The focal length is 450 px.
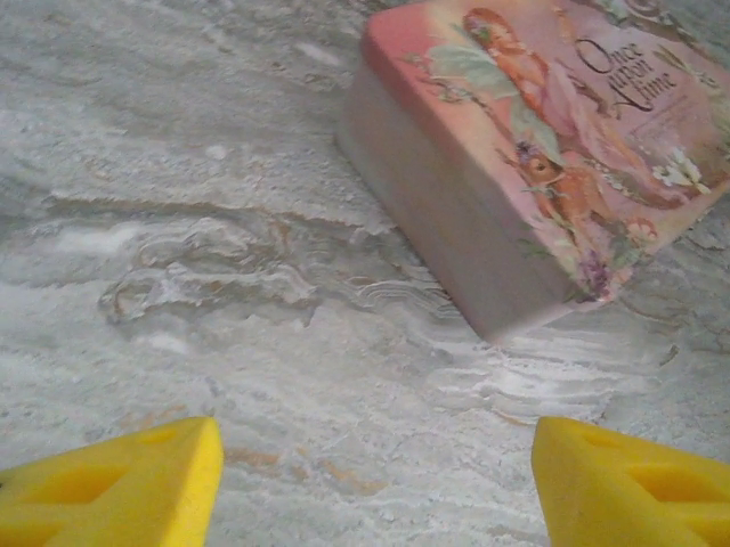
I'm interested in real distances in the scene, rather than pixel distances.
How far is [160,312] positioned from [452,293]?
160 mm

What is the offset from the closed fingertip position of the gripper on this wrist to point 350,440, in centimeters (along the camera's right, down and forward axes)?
(-1.1, 4.8, 12.9)

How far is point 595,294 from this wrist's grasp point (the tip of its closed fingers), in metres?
0.14

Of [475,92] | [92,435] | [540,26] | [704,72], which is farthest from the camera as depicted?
[704,72]

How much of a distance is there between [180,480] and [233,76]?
273mm

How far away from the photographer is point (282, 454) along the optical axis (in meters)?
0.21

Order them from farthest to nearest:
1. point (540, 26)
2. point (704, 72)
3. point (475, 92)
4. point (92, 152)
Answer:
point (704, 72), point (540, 26), point (92, 152), point (475, 92)

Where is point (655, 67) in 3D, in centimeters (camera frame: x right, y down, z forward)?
(18.1, -13.1, 28.1)

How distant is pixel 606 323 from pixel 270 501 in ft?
0.78

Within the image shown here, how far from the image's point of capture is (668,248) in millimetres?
347

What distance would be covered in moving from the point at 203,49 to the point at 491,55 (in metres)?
0.18

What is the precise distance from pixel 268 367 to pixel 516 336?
13.6cm

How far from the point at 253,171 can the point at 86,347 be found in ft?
0.42

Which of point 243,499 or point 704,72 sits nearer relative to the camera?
point 243,499

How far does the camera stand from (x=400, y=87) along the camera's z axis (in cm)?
21.5

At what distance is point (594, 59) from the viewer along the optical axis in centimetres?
26.5

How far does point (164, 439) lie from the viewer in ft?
0.26

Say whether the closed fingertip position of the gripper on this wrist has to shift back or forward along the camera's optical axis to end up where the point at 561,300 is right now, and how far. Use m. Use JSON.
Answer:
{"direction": "forward", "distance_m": 0.106}

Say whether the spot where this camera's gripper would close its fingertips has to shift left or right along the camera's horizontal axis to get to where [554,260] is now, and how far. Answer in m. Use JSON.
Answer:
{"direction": "right", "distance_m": 0.078}

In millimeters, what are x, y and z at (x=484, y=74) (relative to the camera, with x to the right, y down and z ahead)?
(58, -103, 228)

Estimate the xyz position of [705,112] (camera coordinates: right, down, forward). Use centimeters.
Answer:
(21.1, -10.2, 27.8)

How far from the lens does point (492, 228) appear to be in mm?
214

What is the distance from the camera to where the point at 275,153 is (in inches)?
10.80

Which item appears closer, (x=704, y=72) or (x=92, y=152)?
(x=92, y=152)

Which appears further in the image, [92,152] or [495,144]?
[92,152]

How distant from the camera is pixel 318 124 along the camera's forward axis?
0.960ft

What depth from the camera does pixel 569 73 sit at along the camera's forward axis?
9.90 inches
